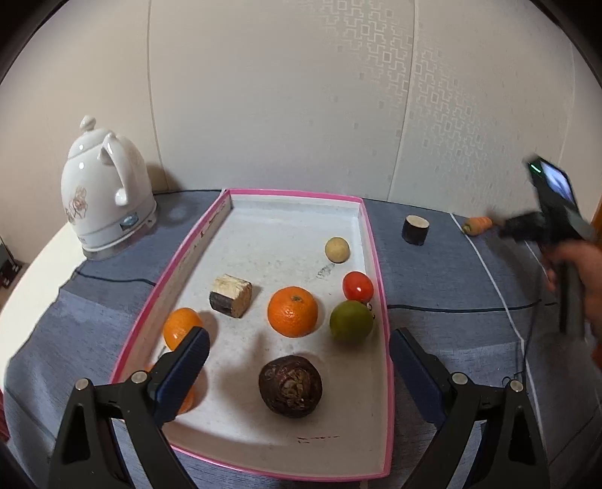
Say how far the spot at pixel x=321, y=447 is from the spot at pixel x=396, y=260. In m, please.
0.206 m or so.

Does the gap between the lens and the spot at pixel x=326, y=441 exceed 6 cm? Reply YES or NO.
YES

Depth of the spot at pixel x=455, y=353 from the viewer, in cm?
Approximately 16.1 cm.

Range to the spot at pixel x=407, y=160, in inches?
Roughly 11.7 in.

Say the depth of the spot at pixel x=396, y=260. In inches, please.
Maybe 9.8 in.

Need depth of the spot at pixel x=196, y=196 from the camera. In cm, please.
It's roughly 34.8 cm from the lens.

